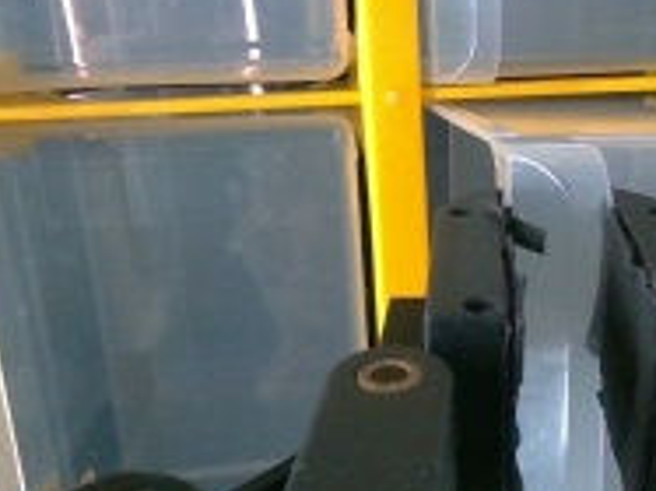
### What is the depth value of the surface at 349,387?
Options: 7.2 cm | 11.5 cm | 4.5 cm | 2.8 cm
7.2 cm

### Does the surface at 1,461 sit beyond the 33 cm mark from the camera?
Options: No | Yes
No

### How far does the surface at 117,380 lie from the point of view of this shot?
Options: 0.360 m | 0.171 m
0.171 m

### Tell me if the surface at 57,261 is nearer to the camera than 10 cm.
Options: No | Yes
No

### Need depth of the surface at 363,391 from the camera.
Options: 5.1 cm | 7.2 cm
7.2 cm

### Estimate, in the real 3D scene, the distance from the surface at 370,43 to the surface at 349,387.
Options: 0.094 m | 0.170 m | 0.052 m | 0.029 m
0.094 m

